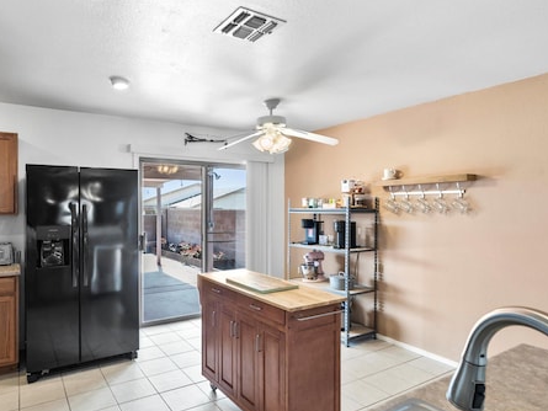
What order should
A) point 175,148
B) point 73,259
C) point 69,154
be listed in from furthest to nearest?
1. point 175,148
2. point 69,154
3. point 73,259

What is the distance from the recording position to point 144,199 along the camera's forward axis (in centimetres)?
444

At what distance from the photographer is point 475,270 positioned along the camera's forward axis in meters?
3.48

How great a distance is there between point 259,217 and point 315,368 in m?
3.21

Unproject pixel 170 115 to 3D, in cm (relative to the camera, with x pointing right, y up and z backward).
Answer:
(-119, 103, -411)

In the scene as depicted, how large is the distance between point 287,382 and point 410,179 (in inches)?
95.9

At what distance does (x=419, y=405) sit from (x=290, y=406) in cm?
114

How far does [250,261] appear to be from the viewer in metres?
5.13

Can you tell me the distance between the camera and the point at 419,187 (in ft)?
12.8

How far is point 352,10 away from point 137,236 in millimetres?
2611

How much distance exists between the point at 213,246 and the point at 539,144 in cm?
353

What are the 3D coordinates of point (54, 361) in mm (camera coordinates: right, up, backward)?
(-1938, -1378, -2973)

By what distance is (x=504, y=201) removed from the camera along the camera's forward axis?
333cm

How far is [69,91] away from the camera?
317cm

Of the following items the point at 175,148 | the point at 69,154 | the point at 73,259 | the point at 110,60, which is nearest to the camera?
the point at 110,60

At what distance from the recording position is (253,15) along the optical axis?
2089mm

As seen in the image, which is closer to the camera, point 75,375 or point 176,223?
point 75,375

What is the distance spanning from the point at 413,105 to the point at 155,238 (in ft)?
10.9

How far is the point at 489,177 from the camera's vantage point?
343 cm

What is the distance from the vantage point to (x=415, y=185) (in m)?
3.92

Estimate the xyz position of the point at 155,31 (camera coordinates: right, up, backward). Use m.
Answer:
(-0.73, 1.06, -2.21)

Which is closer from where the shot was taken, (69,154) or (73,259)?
(73,259)

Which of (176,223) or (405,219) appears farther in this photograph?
(176,223)
